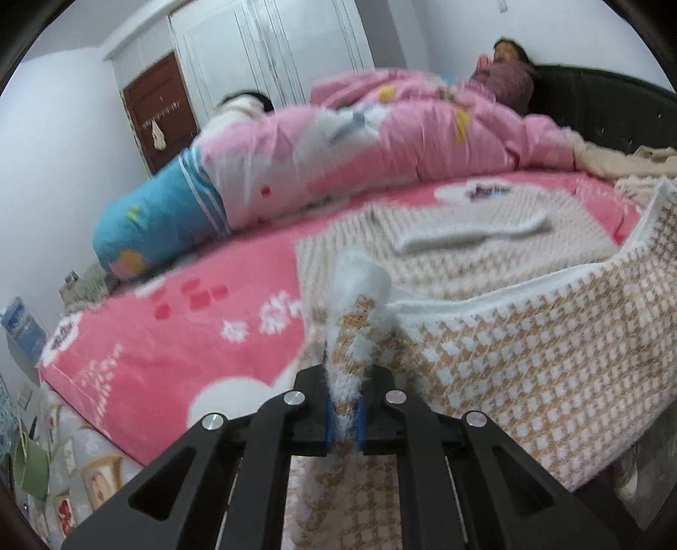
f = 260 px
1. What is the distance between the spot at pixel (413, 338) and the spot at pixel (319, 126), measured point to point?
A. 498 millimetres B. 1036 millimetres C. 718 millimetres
A.
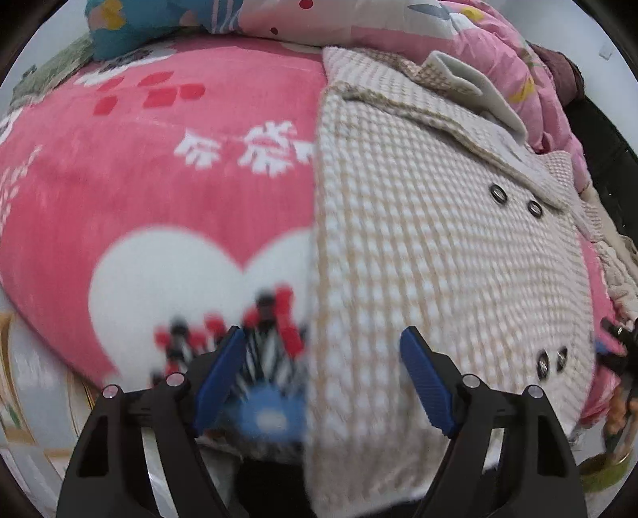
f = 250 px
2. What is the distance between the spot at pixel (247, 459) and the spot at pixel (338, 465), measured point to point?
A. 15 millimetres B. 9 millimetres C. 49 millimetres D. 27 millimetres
C.
